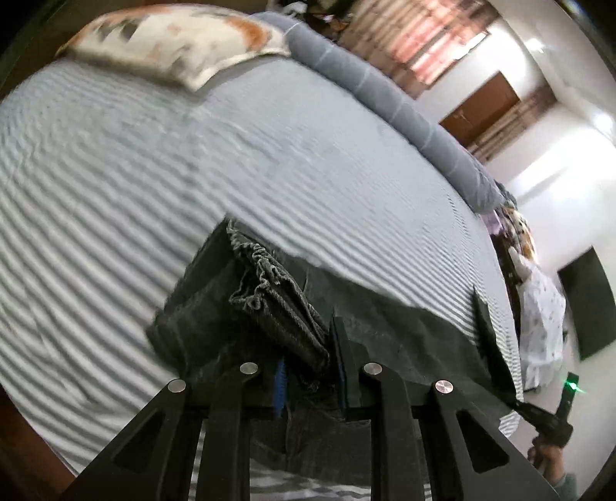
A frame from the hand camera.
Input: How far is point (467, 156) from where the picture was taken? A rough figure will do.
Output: 90cm
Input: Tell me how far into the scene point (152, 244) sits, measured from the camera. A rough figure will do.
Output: 16cm
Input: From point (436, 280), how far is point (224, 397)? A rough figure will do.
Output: 43cm
